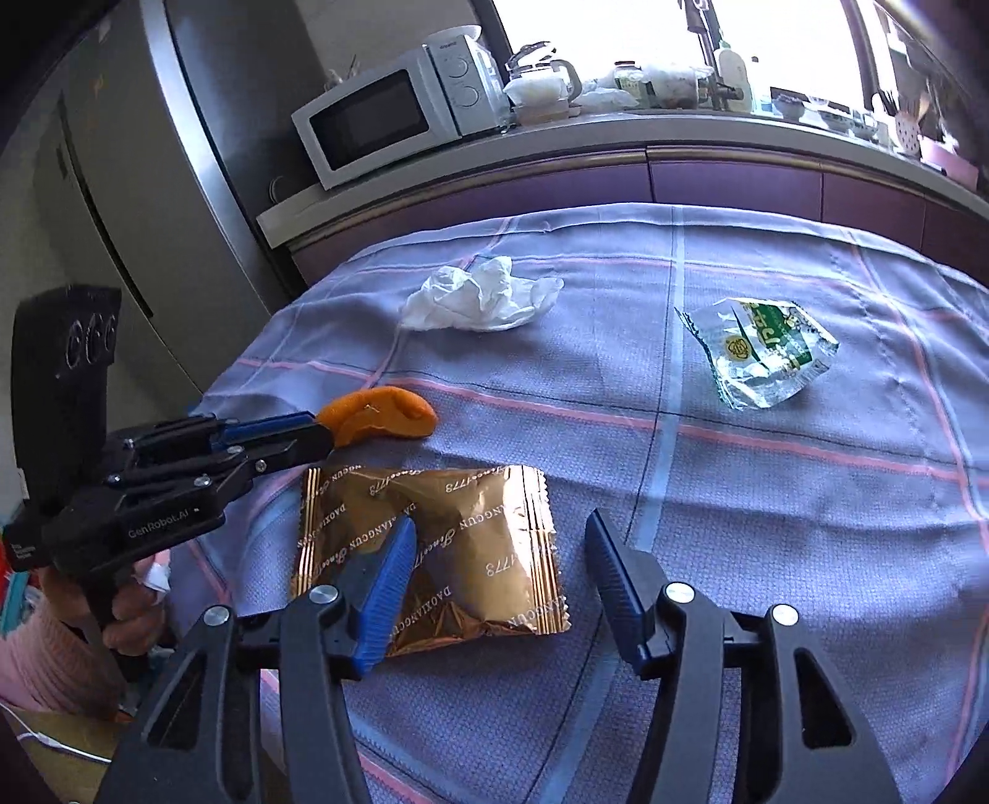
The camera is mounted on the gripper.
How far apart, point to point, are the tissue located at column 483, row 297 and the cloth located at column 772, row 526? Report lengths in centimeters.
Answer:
18.1 centimeters
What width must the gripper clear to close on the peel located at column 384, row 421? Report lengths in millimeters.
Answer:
23 millimeters
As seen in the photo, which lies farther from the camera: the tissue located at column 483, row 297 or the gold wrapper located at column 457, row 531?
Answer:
The tissue
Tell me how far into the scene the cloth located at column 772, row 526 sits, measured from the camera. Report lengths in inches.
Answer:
3.9 inches
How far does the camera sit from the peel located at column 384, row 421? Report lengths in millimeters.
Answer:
172 millimeters
